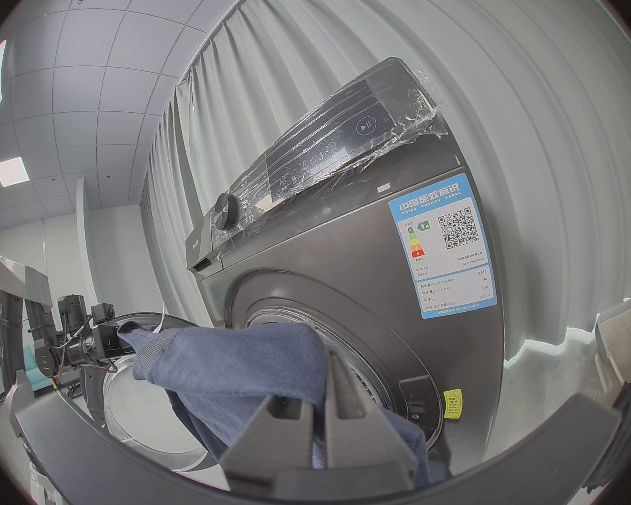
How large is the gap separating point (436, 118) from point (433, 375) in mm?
230

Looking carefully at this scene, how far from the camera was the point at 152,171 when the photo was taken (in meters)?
1.990

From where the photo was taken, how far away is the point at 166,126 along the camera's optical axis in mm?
1516

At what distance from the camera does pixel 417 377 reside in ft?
0.546

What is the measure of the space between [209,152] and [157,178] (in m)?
1.507

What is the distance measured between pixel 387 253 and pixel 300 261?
9.8cm

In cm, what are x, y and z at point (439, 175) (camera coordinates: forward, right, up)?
(11.9, 9.3, 5.7)

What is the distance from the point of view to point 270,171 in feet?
0.689

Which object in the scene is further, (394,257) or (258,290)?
(258,290)

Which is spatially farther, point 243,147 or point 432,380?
point 243,147

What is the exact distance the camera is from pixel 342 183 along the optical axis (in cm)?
16.3

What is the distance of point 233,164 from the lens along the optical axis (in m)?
1.023

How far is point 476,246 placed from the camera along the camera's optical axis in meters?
0.115

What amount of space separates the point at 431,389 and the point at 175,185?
207.0 centimetres

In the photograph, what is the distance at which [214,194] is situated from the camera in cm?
117.1

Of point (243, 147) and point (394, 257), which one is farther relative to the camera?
point (243, 147)

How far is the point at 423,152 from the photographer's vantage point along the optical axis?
0.396 feet

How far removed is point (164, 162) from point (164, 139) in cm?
28.8

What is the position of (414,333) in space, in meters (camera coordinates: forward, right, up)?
(0.158, 0.093, -0.076)

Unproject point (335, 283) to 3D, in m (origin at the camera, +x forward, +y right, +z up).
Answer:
(0.196, 0.021, -0.033)

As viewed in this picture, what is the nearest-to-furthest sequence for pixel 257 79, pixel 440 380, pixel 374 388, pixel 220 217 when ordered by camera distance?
pixel 440 380 < pixel 374 388 < pixel 220 217 < pixel 257 79

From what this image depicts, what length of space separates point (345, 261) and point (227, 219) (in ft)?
0.598

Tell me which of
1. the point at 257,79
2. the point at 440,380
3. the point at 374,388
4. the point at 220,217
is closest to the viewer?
the point at 440,380
